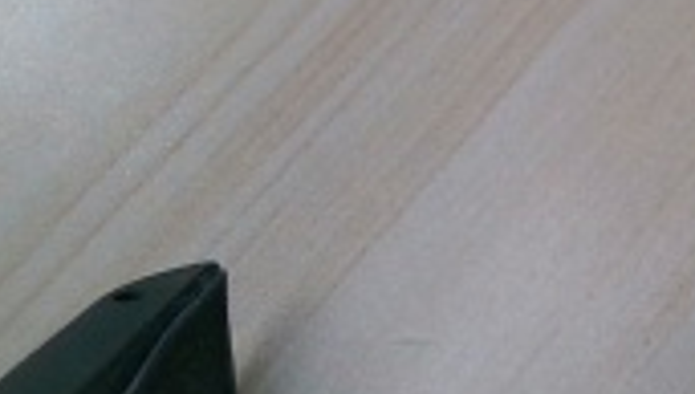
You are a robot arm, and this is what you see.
Input: I want to know how far the surface at (x=119, y=95) is from the camera. Write numbers in words.
Output: fourteen centimetres
Input: How far off is the surface at (x=676, y=229) from whoever took this picture? Write numbers in words.
Output: eleven centimetres
Input: How far into the scene is the surface at (x=245, y=310), counting from the camera? Write numbers in words.
Output: twelve centimetres
Input: What distance is the surface at (x=164, y=95) from the camera at? Write numbers in words.
Output: fourteen centimetres
Input: distance camera the surface at (x=136, y=132)
Write numbers in words.
Output: thirteen centimetres
Input: Tell me how far it is between the surface at (x=164, y=95) and the surface at (x=676, y=229). Write numbers in words.
Output: eight centimetres
Input: depth of the surface at (x=469, y=213)
Write numbers in words.
Output: twelve centimetres
Input: What is the direct line distance between the surface at (x=136, y=132) and the surface at (x=245, y=310)? Write numbers in words.
Output: three centimetres
